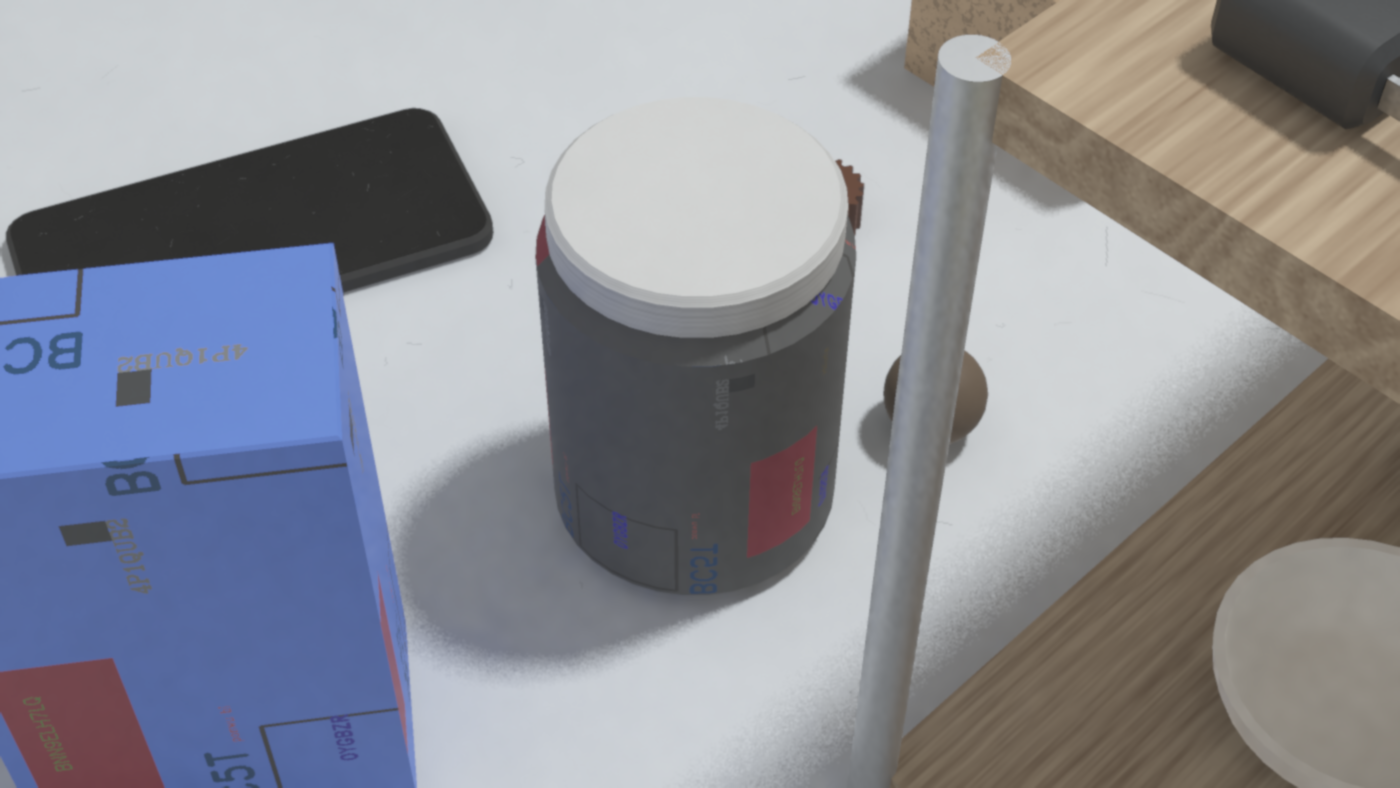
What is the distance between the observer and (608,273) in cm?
48.6

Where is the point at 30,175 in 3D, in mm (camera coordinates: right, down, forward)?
(-237, -77, 693)

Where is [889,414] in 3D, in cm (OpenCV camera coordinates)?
(5.9, 0.6, 60.4)

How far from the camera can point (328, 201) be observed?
2.208 ft

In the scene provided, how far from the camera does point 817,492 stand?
56.2 cm

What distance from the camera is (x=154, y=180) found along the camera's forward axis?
0.68 metres

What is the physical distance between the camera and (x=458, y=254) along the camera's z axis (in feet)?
2.18

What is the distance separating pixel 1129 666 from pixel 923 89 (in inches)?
10.46

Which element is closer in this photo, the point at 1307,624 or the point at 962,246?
the point at 962,246

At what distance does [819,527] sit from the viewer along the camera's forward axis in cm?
58.0

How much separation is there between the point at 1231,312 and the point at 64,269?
15.34 inches

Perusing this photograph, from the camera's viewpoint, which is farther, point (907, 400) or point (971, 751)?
point (971, 751)

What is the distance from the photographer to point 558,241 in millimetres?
496

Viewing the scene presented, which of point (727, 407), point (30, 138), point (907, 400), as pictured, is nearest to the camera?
point (907, 400)

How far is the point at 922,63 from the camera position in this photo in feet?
2.37

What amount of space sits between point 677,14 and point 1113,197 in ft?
1.45

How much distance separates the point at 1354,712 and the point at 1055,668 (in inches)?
3.16

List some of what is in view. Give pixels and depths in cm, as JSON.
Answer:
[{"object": "phone", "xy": [279, 199], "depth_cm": 67.3}]
